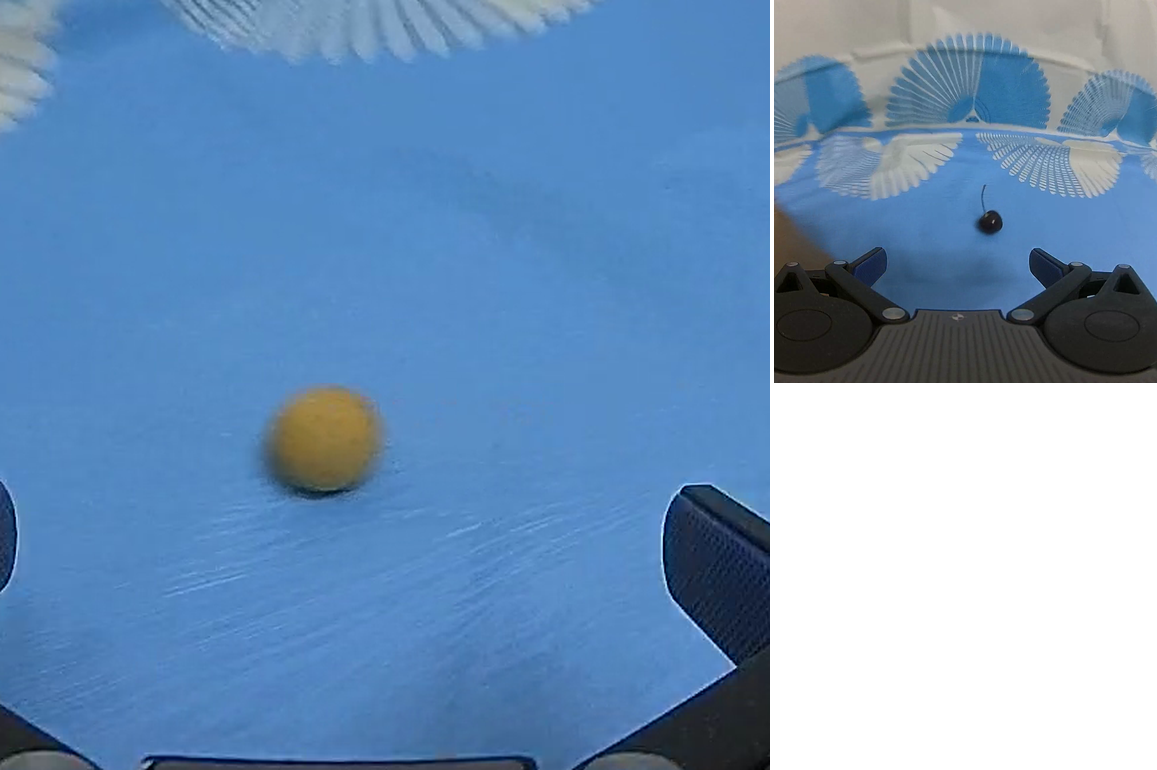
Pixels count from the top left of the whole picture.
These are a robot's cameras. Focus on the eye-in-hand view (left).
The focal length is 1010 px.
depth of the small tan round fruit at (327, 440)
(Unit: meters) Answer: Roughly 0.237 m from the viewpoint.
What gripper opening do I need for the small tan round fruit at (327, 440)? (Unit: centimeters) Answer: Roughly 3.0 cm.
